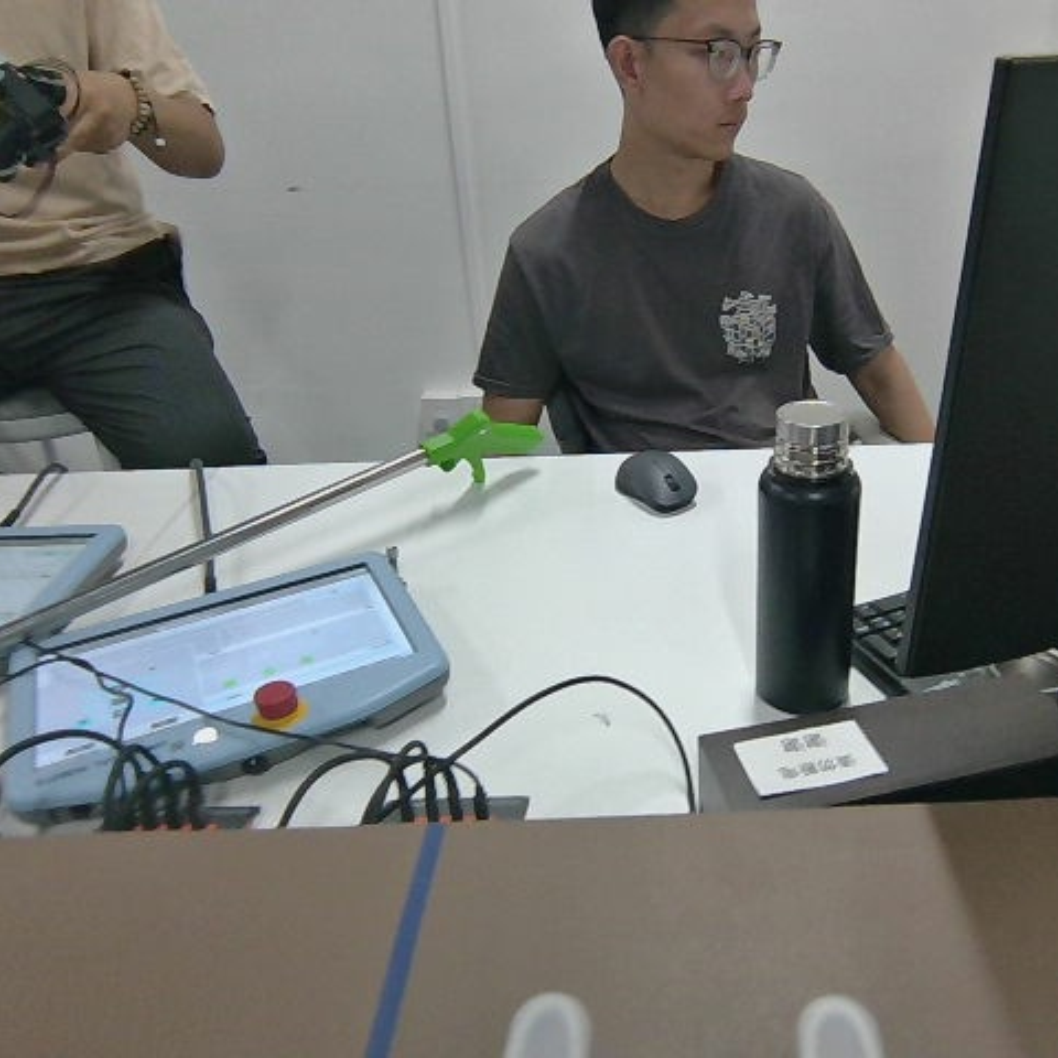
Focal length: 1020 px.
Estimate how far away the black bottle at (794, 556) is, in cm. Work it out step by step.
Real span ≈ 6.4 cm
Edge pixels: (760, 556), (854, 558)
Span in the image = sqrt((854 - 760)^2 + (558 - 556)^2) = 94 px
Depth = focal length * real span / span in the image = 1020 * 6.4 / 94 = 69.4 cm
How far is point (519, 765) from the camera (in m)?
0.707
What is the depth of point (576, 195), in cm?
133.3
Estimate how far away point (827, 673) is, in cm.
72.9
